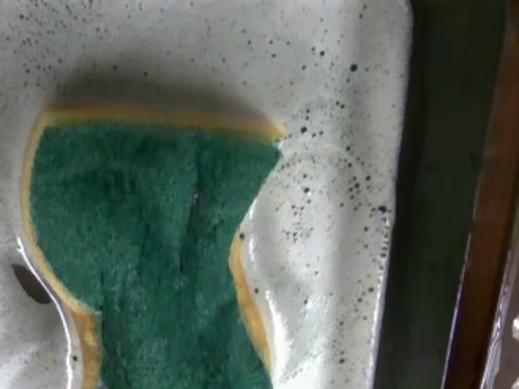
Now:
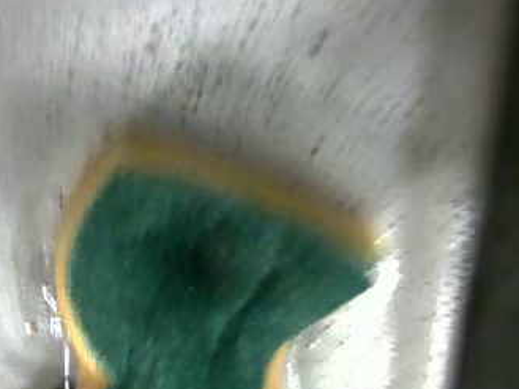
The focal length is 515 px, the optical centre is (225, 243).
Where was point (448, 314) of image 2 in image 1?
[384, 273]
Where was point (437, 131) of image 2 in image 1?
[369, 129]
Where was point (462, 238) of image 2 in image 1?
[392, 212]
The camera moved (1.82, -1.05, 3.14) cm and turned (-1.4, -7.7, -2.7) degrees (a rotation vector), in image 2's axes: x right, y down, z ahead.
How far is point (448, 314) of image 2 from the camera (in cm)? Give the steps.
Match in image 1: (384, 273)
Lens distortion: small
With the camera's turn undone = (384, 273) rotated by (1.4, 7.7, 2.7) degrees = (462, 271)
Parallax in y = 271 - 314 = -43 px
Pixels from centre = 271 - 243 = 28 px
Depth = (focal length * move down - pixels from centre * move ahead) / parallax = (515 * (-1.05) - 28 * 3.14) / (-43) = (-540.75 - 87.92) / (-43) = -628.67 / (-43) = 14.6 cm
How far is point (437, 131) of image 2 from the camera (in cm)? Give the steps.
Match in image 1: (369, 129)
Lens distortion: small
With the camera's turn undone = (369, 129) rotated by (1.4, 7.7, 2.7) degrees = (454, 119)
Parallax in x = 454 - 437 = 17 px
Pixels from centre = 454 - 225 = 229 px
Depth = (focal length * move right - pixels from centre * move ahead) / parallax = (515 * 1.82 - 229 * 3.14) / 17 = (937.3 - 719.06) / 17 = 218.24 / 17 = 12.8 cm
